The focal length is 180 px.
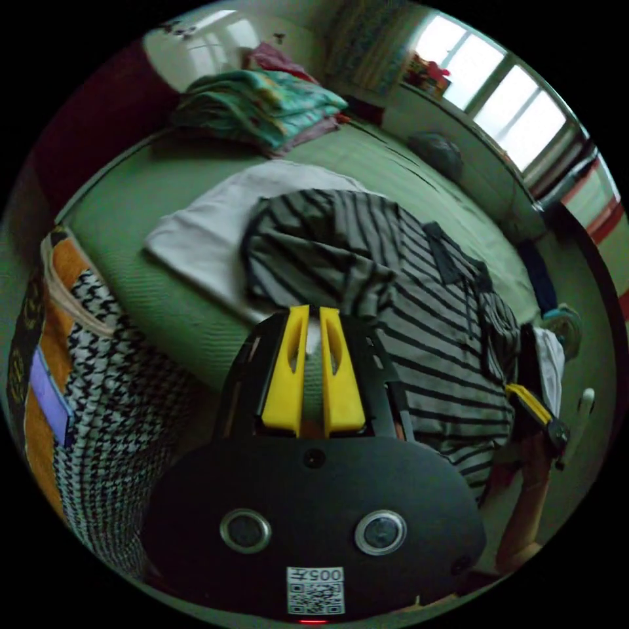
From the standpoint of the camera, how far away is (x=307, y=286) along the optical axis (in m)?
0.27

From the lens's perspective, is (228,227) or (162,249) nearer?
(162,249)

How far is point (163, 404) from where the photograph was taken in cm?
36.0

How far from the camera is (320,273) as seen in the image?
276 mm

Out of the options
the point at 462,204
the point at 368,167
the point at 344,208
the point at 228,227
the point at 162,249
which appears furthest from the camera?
the point at 462,204

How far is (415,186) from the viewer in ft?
1.87

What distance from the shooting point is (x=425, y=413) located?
27.8 cm

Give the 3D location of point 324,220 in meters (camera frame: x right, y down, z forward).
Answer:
(0.010, -0.173, 0.295)

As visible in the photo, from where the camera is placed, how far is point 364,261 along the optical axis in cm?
28.1

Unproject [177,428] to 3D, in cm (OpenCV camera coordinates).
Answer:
(-48.5, 37.4, 44.9)

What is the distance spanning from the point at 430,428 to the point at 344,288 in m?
0.30

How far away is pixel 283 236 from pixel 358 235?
0.14m

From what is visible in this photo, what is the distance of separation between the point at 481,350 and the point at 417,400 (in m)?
0.26

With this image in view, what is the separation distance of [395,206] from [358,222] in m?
0.15

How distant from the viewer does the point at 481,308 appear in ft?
1.27

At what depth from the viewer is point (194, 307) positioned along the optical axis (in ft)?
0.74

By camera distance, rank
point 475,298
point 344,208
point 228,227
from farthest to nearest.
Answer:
point 475,298, point 344,208, point 228,227

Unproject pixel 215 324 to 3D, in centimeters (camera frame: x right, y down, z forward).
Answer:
(-14.4, 0.6, 23.2)

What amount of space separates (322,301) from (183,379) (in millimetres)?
438

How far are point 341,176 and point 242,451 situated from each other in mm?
564

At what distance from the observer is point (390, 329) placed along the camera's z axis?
0.30m

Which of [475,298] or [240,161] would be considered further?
[475,298]

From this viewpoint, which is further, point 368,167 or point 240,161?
point 368,167
